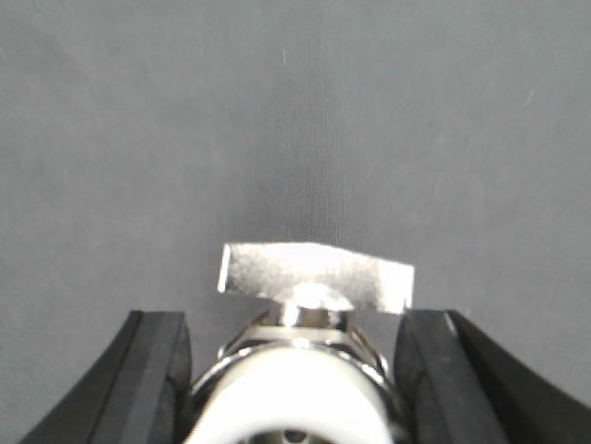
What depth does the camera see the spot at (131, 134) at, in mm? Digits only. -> 405
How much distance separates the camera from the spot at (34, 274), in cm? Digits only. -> 35.2
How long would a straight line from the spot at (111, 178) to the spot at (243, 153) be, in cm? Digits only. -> 10.7
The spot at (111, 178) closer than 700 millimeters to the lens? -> yes
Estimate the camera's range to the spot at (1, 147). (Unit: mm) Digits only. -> 394
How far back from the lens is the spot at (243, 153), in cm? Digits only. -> 40.9
